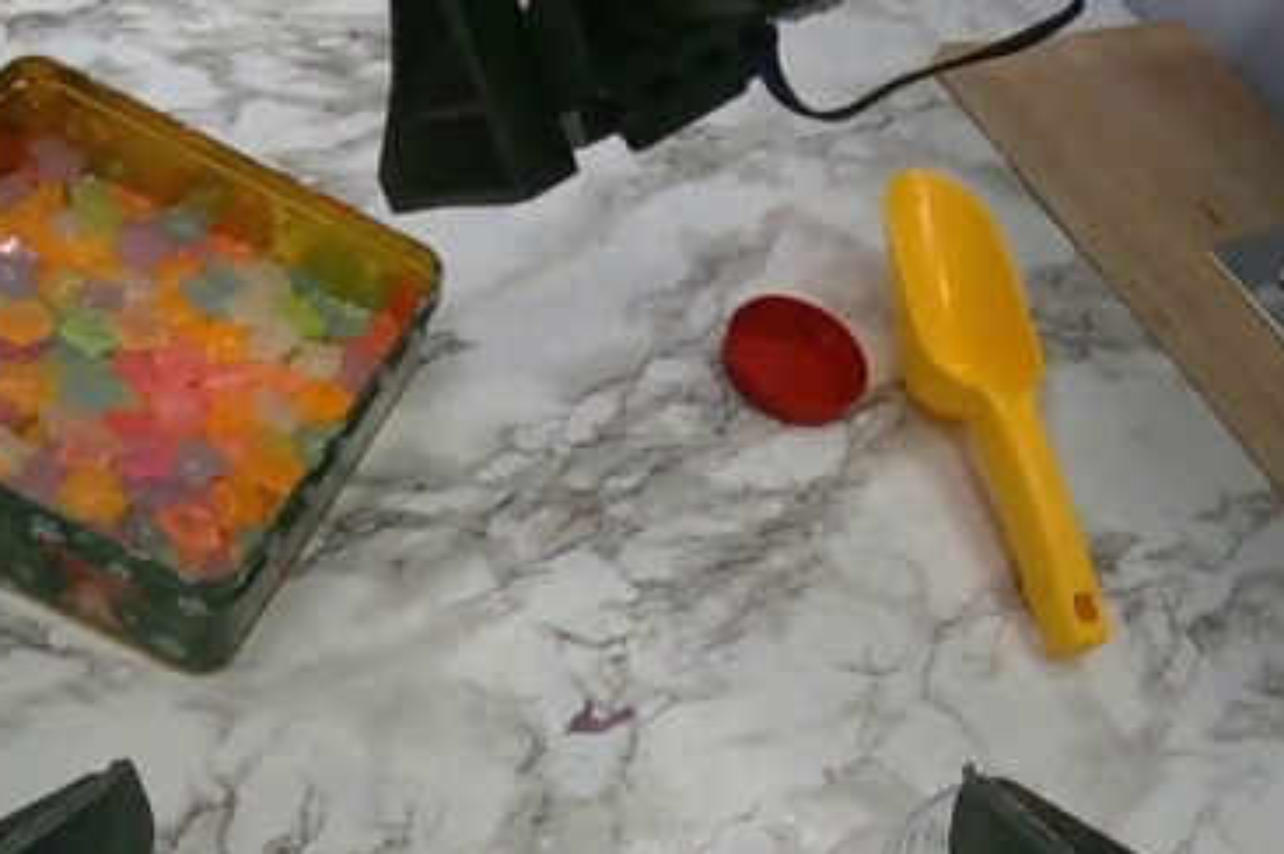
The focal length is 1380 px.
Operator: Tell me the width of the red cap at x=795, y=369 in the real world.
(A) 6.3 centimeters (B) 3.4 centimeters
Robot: A
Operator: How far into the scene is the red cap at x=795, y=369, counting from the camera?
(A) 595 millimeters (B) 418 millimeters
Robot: A
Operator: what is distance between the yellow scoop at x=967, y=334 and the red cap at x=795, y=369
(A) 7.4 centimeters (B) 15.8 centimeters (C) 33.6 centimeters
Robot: A
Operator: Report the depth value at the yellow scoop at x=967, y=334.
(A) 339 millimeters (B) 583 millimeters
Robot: B
